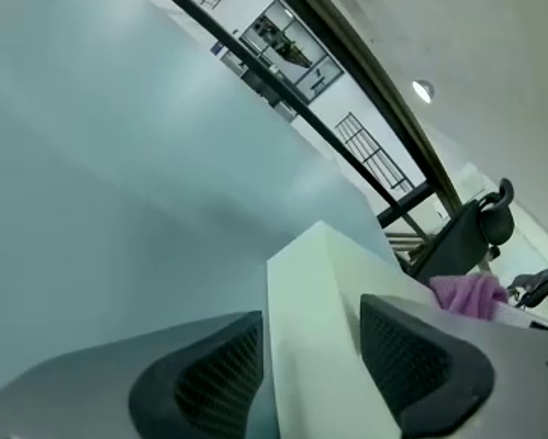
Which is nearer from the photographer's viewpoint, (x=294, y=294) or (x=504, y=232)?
(x=294, y=294)

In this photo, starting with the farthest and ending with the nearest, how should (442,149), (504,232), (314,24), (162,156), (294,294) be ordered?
(442,149) > (504,232) > (314,24) > (162,156) > (294,294)

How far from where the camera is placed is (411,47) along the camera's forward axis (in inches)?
138.74

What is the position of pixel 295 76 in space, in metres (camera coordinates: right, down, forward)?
(0.547, -4.282, 6.028)

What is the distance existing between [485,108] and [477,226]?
4.467 meters

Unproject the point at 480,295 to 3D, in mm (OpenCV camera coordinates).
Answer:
(234, 99, 199)

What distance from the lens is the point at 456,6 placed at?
1.867m

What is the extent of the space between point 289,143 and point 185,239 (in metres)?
0.319

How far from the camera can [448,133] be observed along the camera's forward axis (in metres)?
3.902

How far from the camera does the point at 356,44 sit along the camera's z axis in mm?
423

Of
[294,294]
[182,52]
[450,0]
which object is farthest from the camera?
[450,0]

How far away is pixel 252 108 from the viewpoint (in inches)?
14.99

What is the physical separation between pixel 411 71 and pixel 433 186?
5.423 m

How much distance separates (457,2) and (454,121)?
2595 millimetres

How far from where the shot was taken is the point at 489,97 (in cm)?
261.0

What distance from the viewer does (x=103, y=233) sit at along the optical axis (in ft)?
0.391

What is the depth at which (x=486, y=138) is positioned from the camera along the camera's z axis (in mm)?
3066

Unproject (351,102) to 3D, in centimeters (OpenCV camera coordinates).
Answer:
(224.1, -346.9, 590.8)

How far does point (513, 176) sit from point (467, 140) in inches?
55.24

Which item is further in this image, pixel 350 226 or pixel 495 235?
pixel 495 235

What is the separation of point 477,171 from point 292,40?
5866 mm

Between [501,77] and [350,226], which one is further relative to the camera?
[501,77]

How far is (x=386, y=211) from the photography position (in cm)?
86.9
